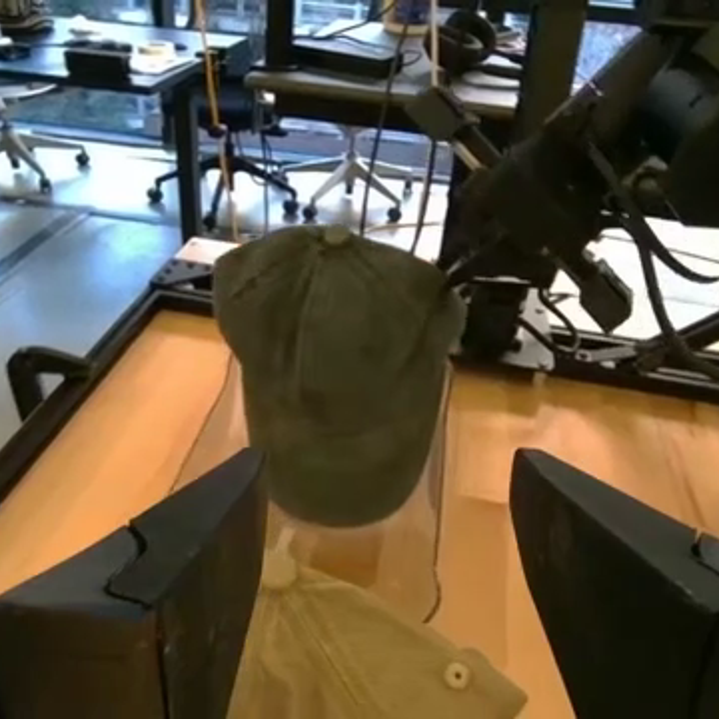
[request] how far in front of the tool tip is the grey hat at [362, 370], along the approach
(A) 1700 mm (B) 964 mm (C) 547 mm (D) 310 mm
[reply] D
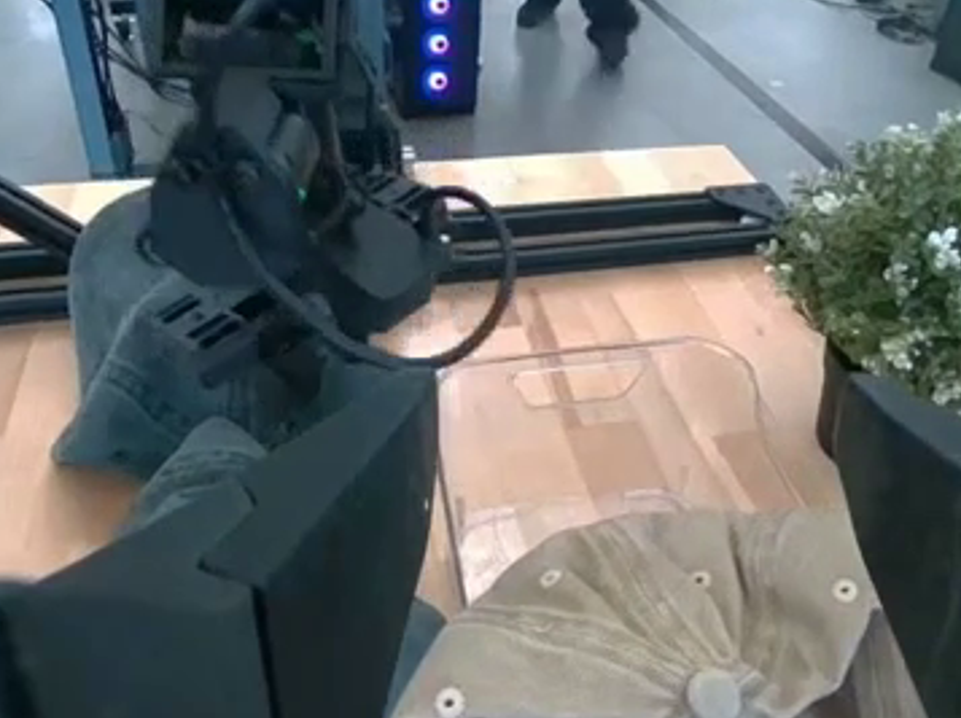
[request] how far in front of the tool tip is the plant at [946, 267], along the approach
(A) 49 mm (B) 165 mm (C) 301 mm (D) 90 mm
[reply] C
